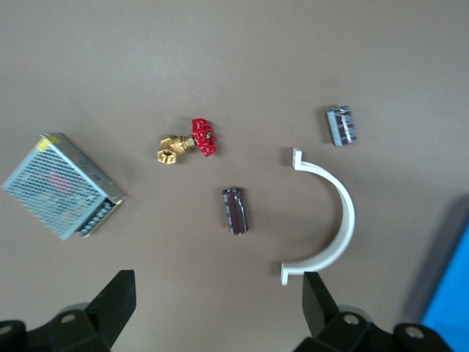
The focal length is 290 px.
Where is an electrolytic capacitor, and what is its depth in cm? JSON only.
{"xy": [237, 210], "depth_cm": 40.0}
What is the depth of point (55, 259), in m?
0.450
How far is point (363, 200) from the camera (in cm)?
41.0
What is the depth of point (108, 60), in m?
0.377
